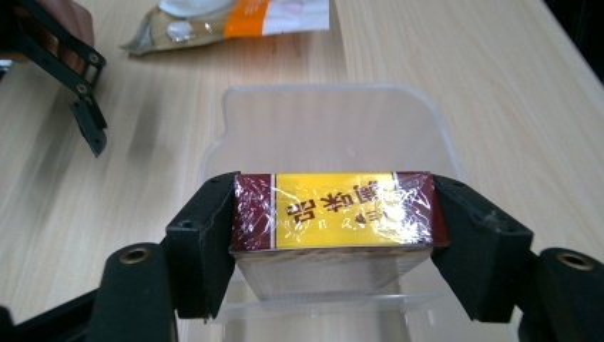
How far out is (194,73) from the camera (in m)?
0.31

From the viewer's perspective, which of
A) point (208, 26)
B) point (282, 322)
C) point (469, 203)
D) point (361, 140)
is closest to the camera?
point (469, 203)

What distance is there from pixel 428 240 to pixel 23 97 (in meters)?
0.36

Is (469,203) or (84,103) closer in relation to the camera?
(469,203)

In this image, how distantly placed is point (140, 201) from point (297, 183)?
194mm

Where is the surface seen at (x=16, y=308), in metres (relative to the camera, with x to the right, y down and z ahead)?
(-0.184, 0.089, 0.199)

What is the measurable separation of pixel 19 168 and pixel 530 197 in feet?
1.38

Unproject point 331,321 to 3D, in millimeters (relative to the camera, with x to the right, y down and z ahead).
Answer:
(20, 100, 204)

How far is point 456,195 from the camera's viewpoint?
0.270ft

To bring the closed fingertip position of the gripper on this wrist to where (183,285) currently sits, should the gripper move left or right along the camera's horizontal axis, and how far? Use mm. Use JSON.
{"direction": "left", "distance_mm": 35}

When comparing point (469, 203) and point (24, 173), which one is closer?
point (469, 203)

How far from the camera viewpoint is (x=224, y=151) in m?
0.22

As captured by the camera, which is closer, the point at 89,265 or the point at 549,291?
the point at 549,291

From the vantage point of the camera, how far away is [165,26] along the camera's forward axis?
0.985 ft

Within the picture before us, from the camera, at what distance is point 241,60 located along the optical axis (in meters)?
0.32

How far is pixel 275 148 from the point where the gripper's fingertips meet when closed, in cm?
12.1

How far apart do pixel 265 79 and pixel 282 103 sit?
12.9cm

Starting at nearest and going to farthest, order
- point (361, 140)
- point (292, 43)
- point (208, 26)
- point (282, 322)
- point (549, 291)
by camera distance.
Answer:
point (549, 291)
point (282, 322)
point (361, 140)
point (208, 26)
point (292, 43)

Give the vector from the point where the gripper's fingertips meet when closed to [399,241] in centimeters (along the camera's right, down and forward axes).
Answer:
(1.7, 1.2, -3.0)

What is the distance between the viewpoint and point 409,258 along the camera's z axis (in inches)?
3.53

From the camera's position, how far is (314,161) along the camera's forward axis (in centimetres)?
24.6

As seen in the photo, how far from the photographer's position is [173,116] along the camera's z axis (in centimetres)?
27.9

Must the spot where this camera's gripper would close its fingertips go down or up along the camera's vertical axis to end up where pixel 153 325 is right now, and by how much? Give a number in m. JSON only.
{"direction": "down", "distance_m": 0.017}

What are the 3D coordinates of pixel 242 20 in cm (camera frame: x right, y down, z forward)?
(-5.5, -14.1, 28.9)

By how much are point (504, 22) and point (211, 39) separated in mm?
347

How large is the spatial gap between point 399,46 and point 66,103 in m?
0.34

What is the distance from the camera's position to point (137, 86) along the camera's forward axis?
29.5 centimetres
